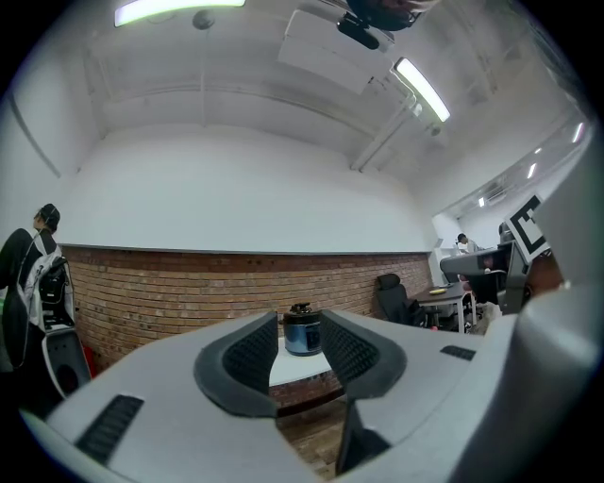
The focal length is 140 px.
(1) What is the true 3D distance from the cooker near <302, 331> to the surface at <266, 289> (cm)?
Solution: 52.2
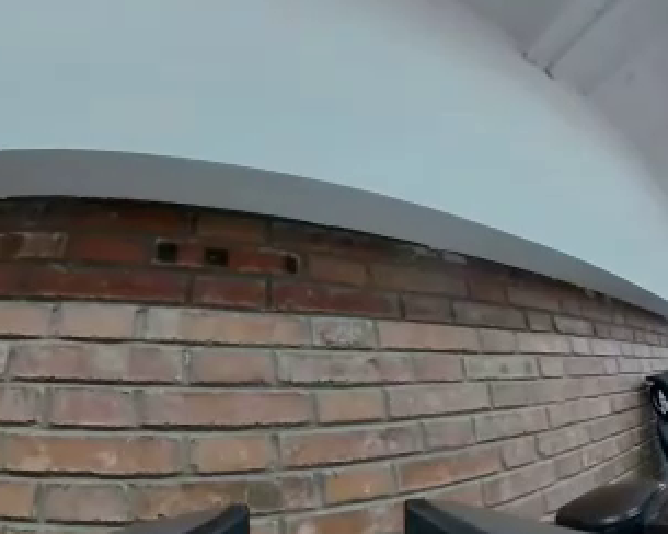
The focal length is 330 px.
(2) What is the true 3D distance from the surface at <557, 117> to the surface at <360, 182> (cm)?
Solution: 131.3
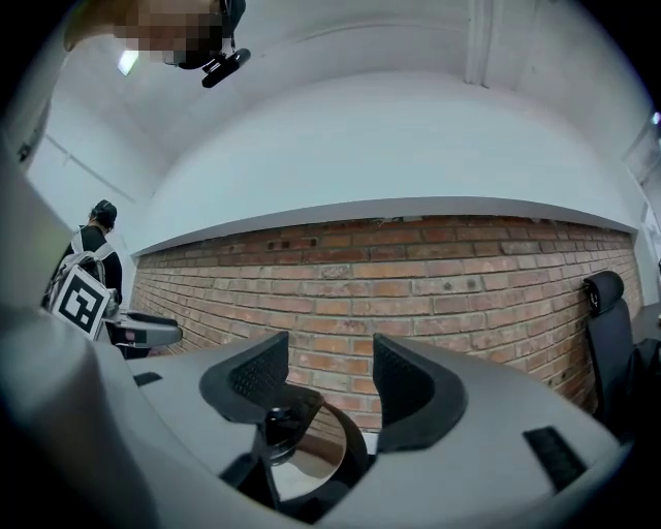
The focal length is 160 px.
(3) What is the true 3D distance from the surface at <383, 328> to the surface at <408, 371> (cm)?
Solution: 40.8
